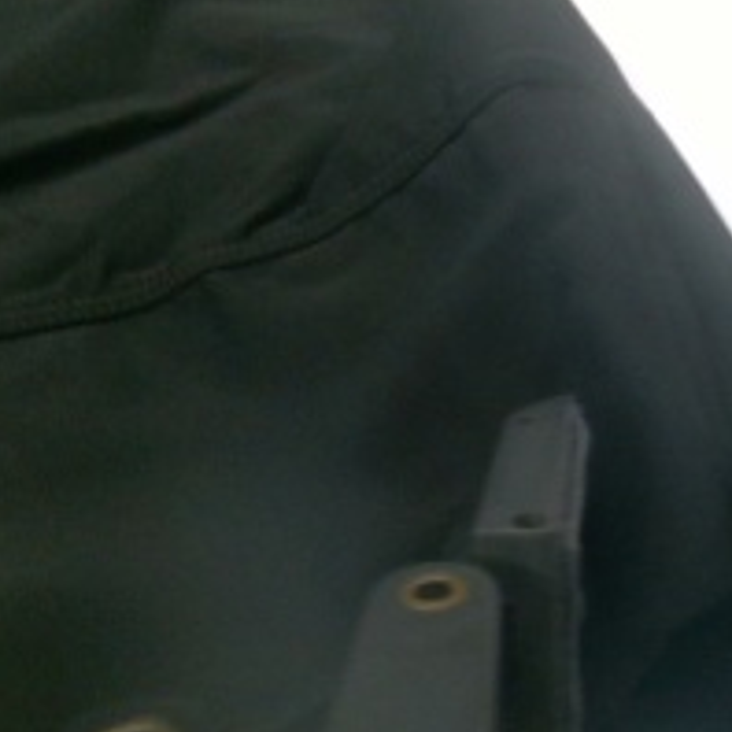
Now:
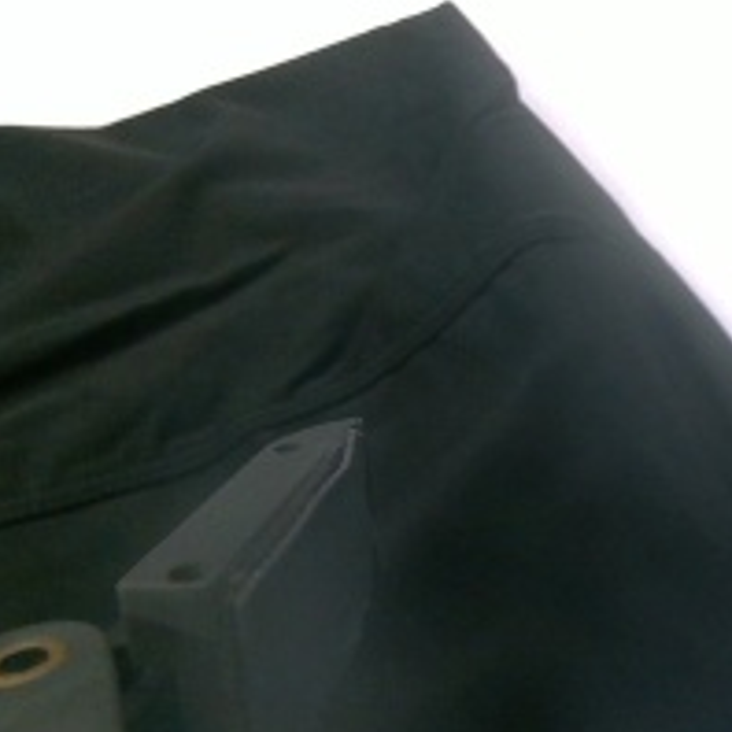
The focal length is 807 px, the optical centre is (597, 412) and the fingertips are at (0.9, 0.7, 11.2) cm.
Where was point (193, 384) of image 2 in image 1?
[145, 217]
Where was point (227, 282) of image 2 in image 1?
[187, 109]
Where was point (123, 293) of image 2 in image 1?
[70, 110]
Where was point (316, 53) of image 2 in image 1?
out of view
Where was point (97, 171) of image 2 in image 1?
out of view
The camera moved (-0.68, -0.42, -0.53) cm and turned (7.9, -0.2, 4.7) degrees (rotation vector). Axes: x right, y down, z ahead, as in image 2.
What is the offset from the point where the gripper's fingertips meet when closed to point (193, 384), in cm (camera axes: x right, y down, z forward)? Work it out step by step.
Match in image 1: (145, 217)
Lens distortion: small
Without the rotation = (145, 217) rotated by (-7.9, 0.2, -4.7) degrees = (148, 368)
Shift in x = 148 - 193 = -45 px
Pixels from centre = 148 - 597 = -449 px
Depth = (focal length * move right - pixels from centre * move ahead) / shift = (807 * (-0.68) - (-449) * (-0.53)) / (-45) = (-548.76 - 237.97) / (-45) = -786.73 / (-45) = 17.5 cm
Right of the camera = (x - centre x) * depth / focal length = (193 - 597) * 17.5 / 807 = -8.8 cm
Down from the camera = (y - centre y) * depth / focal length = (384 - 412) * 17.5 / 807 = -0.6 cm
Offset = (right, down, depth) - fingertips = (-8.8, -0.6, 17.5) - (0.9, 0.7, 11.2) = (-9.7, -1.3, 6.3) cm
Is that point where the fingertips would close? no
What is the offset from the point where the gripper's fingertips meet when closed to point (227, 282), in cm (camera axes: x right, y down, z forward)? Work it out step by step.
Match in image 1: (187, 109)
Lens distortion: small
Without the rotation = (187, 109) rotated by (-7.9, 0.2, -4.7) degrees = (188, 263)
Shift in x = 188 - 227 = -39 px
Pixels from centre = 188 - 597 = -409 px
Depth = (focal length * move right - pixels from centre * move ahead) / shift = (807 * (-0.68) - (-409) * (-0.53)) / (-39) = (-548.76 - 216.77) / (-39) = -765.53 / (-39) = 19.6 cm
Right of the camera = (x - centre x) * depth / focal length = (227 - 597) * 19.6 / 807 = -9.0 cm
Down from the camera = (y - centre y) * depth / focal length = (282 - 412) * 19.6 / 807 = -3.2 cm
Offset = (right, down, depth) - fingertips = (-9.0, -3.2, 19.6) - (0.9, 0.7, 11.2) = (-9.9, -3.9, 8.4) cm
Is that point where the fingertips would close? no
